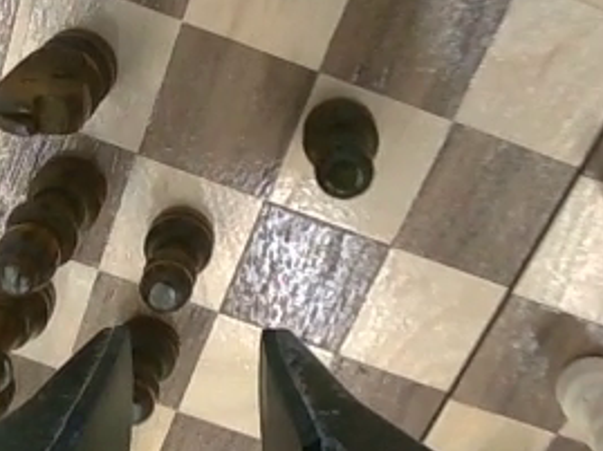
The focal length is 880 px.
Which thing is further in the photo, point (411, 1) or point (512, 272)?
point (512, 272)

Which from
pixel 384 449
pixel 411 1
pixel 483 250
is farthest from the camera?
pixel 483 250

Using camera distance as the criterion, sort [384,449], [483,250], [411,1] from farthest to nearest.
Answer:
[483,250], [411,1], [384,449]

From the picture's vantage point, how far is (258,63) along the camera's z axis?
0.18 meters

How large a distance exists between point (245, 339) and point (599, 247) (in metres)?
0.08

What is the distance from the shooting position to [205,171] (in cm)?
19.1

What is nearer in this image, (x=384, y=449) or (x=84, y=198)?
(x=384, y=449)

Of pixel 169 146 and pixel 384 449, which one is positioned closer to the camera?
pixel 384 449

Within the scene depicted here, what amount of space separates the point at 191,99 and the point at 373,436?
10.5 centimetres

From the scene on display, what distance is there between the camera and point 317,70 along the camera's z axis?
0.18 m

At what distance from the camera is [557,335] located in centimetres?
20.8

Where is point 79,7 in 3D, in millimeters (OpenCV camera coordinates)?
(-45, -44, 176)

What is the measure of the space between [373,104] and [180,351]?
0.07 metres

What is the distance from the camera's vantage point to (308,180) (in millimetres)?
192

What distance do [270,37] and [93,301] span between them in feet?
0.25

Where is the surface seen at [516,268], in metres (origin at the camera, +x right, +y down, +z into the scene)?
(0.047, 0.009, 0.201)

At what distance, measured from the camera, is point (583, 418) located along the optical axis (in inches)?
7.93

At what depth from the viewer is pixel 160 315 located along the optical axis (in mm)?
206

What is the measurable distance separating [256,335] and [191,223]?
3.5cm

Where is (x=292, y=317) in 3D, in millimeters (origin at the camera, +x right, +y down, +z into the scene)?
(-3, 21, 206)

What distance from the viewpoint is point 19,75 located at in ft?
0.50

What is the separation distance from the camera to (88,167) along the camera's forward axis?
0.19 m

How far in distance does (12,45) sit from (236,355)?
0.09 meters
